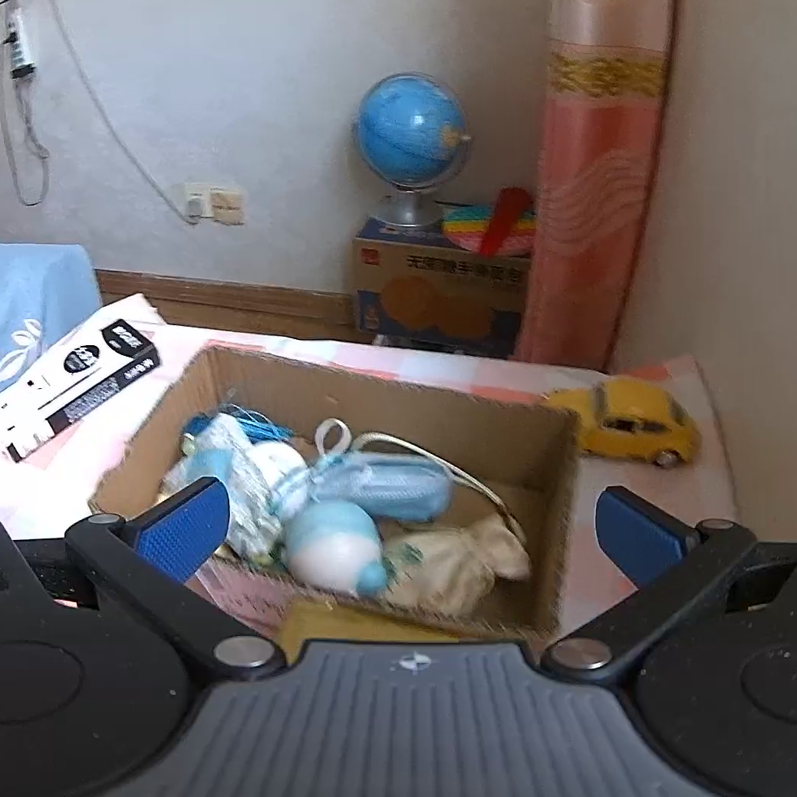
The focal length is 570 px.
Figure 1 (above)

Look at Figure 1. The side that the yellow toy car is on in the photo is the right.
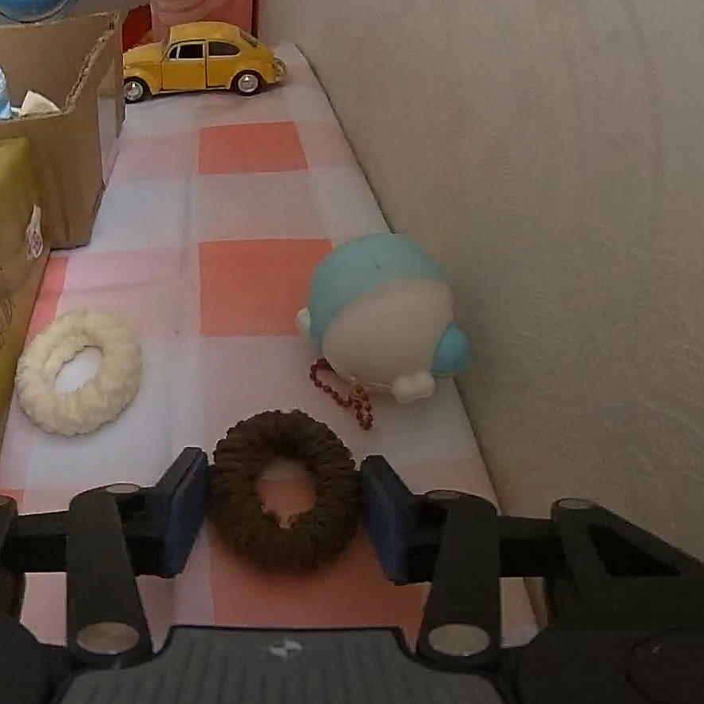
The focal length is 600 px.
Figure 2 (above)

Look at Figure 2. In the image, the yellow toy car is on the left.
